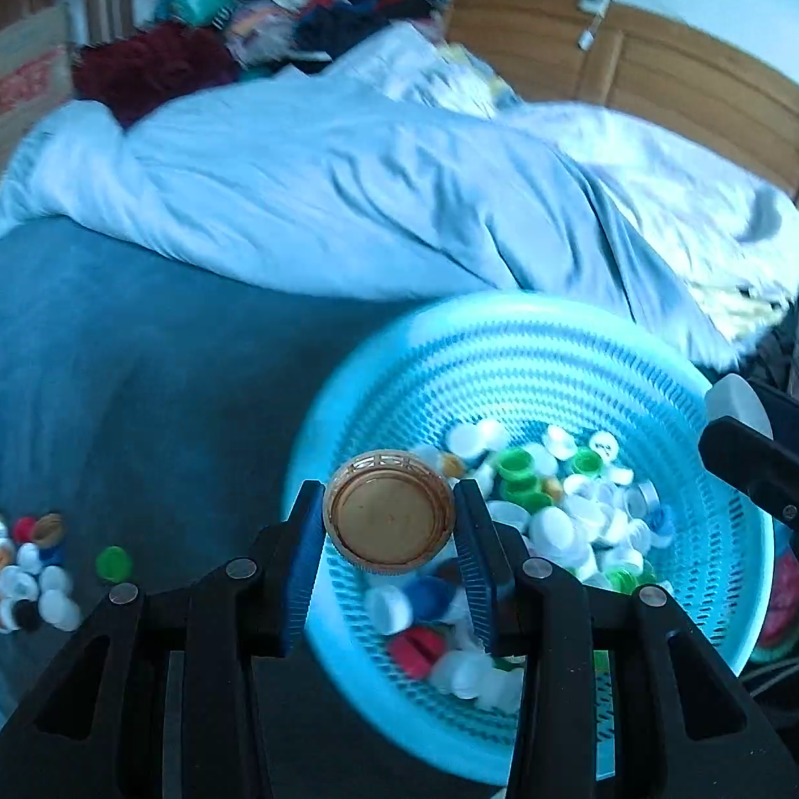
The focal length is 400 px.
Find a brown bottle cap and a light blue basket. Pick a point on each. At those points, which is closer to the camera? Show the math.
Brown bottle cap: pixel (387, 517), depth ~ 11.1 cm
Light blue basket: pixel (515, 342), depth ~ 33.4 cm
Depths: 11.1 < 33.4
Closer to the camera: brown bottle cap
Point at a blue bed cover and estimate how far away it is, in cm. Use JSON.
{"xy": [90, 375], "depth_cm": 39.4}
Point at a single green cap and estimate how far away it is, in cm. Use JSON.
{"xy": [113, 562], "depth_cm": 25.2}
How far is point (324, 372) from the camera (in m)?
0.414
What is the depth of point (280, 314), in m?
0.469
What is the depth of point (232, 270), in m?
0.491
